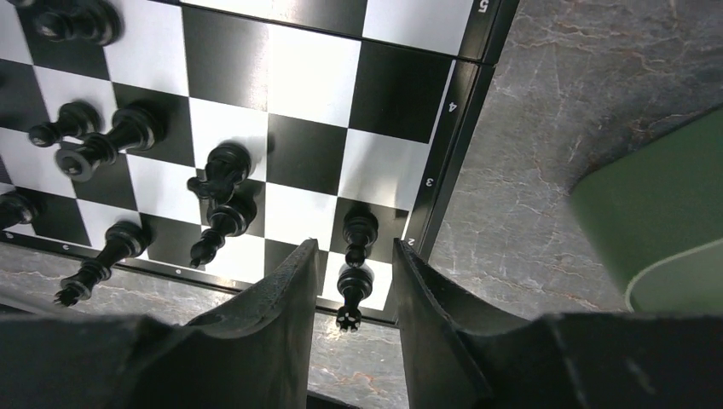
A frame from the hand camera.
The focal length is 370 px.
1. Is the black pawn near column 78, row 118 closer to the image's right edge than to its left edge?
no
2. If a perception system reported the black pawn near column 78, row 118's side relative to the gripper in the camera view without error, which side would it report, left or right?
left
